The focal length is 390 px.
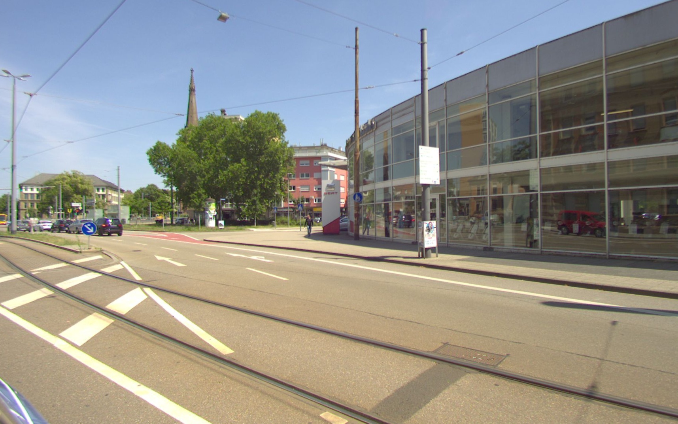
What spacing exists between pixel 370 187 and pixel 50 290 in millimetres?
18084

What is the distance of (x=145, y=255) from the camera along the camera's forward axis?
16.5 meters

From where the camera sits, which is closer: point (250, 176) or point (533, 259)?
point (533, 259)

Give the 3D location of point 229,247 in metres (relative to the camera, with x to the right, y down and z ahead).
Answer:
(-6.25, 1.94, 22.32)

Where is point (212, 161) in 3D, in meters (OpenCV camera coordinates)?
(-20.86, -8.15, 64.48)

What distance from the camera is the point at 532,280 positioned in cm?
900

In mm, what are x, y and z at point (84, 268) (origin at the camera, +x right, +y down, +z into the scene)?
(-7522, 1628, 11547)

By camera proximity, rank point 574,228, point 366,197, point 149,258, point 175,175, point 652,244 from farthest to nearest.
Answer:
1. point 175,175
2. point 366,197
3. point 149,258
4. point 574,228
5. point 652,244

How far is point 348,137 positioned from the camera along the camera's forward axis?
94.7 feet

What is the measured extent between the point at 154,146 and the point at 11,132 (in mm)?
39961

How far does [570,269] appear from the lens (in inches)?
387

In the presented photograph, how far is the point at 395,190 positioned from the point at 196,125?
59.3 meters

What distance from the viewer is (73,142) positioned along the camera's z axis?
2198 cm

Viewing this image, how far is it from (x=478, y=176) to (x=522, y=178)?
1.80 metres

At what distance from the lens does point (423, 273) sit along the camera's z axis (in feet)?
34.2

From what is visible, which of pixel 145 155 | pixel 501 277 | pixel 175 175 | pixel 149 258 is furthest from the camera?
pixel 145 155

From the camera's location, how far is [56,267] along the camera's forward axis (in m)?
11.8

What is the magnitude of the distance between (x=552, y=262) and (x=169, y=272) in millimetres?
10413

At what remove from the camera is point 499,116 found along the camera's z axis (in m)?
16.0

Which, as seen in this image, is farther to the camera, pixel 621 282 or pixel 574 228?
pixel 574 228

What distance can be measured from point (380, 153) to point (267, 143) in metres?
39.7

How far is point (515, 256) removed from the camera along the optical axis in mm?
13009
